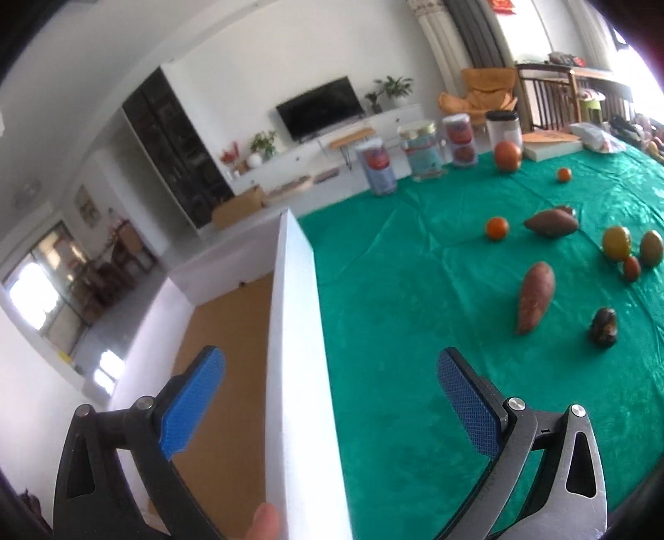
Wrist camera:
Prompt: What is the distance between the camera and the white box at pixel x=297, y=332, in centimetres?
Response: 24 centimeters

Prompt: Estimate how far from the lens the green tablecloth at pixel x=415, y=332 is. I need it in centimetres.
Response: 27 centimeters

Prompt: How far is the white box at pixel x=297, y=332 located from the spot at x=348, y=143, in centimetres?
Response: 260 centimeters

